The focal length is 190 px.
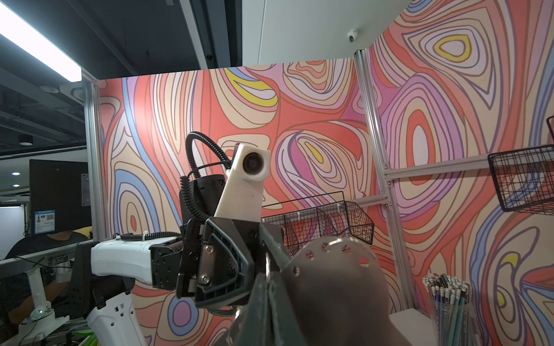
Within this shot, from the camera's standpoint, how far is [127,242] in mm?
371

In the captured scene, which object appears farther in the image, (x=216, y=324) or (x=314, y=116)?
(x=314, y=116)

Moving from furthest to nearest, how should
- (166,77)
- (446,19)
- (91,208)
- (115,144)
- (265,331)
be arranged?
1. (166,77)
2. (115,144)
3. (91,208)
4. (446,19)
5. (265,331)

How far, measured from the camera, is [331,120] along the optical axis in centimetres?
79.2

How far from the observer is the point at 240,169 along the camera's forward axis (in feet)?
0.637

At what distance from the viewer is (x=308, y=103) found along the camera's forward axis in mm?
789

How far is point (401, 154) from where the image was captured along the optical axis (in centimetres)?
71.1

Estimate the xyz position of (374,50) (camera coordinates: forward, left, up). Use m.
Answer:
(0.769, -0.435, 0.456)

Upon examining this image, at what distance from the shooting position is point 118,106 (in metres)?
0.696

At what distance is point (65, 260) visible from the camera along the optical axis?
71.5 cm

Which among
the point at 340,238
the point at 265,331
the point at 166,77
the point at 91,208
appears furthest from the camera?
the point at 166,77

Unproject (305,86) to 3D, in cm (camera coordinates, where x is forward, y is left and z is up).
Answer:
(79.6, -16.2, 33.1)

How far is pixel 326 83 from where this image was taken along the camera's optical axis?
2.659 ft

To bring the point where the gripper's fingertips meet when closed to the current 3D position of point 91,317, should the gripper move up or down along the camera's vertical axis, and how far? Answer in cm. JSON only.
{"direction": "down", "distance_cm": 19.5}

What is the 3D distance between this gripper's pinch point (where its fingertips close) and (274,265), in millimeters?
79

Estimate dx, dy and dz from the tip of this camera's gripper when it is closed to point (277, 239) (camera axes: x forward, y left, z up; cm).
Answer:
(6.2, -1.0, 0.0)

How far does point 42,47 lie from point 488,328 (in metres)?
1.337

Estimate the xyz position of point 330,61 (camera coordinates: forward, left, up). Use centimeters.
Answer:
(82.5, -27.7, 44.4)

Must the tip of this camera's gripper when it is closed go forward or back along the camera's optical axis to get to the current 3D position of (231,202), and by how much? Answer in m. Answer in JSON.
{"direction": "forward", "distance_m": 0.103}

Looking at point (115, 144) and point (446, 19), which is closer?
point (446, 19)

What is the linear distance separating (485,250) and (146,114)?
109.3 cm

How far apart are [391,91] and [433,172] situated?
317 mm

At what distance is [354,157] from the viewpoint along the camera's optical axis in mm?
786

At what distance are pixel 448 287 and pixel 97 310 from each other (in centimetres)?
75.2

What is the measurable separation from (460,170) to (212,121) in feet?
2.506

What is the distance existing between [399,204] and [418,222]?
8.7 cm

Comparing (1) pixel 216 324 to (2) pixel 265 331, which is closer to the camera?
(2) pixel 265 331
